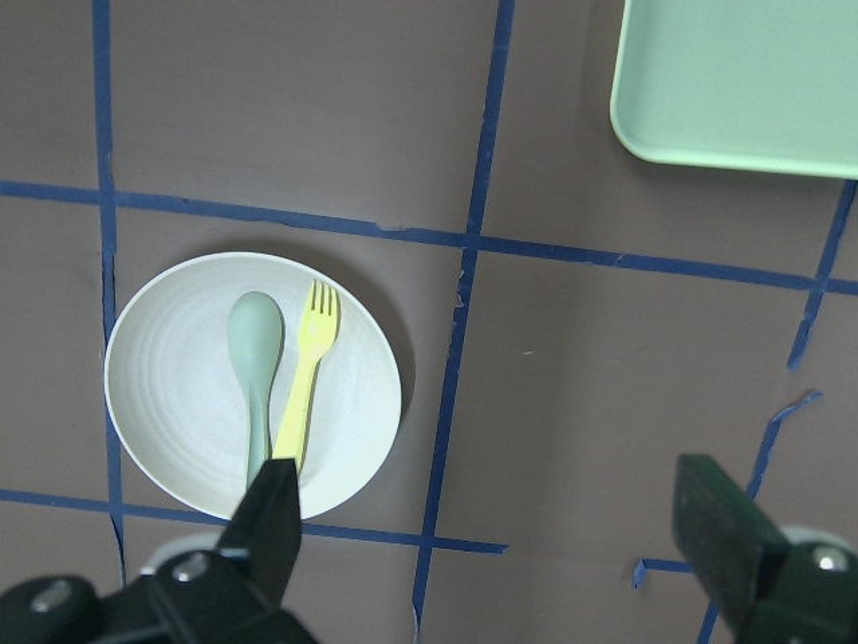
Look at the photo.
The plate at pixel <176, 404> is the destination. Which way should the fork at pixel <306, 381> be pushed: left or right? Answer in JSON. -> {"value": "left"}
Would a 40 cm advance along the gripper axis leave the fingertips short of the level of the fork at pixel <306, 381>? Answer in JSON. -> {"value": false}
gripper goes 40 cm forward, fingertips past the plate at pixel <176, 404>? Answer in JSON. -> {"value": true}
